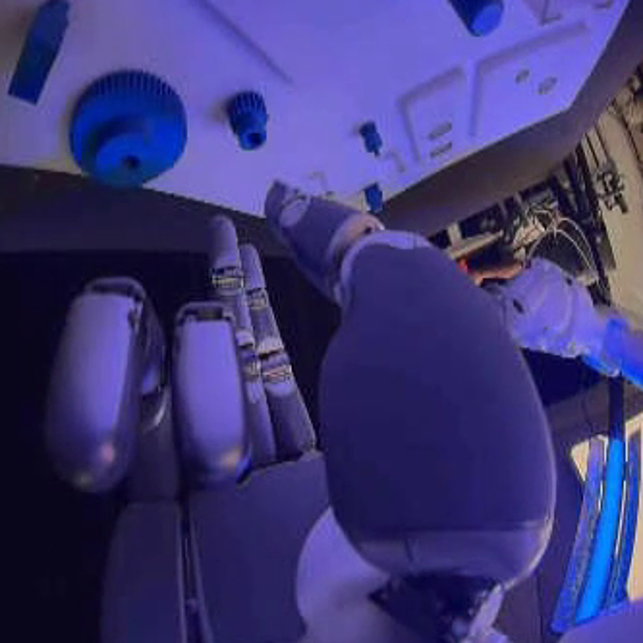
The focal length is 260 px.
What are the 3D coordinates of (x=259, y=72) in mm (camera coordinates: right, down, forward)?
(-32, -102, 106)

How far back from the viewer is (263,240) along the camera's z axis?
329mm

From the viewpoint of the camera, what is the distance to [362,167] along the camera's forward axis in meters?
0.230

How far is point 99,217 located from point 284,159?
154 millimetres

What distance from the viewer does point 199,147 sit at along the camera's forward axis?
0.138 metres

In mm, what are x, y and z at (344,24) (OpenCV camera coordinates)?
(11, -113, 91)

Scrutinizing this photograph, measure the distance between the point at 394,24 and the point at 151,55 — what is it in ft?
0.388

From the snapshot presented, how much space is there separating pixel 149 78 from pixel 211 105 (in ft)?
0.125

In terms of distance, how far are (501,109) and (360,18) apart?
0.183m

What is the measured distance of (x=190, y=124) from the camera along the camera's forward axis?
118mm

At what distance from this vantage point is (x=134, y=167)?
0.329 feet

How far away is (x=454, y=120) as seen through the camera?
0.603ft

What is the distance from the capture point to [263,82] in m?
0.113

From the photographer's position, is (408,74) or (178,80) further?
(408,74)

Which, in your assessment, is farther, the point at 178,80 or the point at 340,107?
the point at 340,107

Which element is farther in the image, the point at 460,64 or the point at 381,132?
the point at 381,132

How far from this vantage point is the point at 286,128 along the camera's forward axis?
0.153m

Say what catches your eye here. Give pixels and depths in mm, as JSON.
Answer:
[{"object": "ridged blue plastic gear", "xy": [128, 130], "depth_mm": 82}]
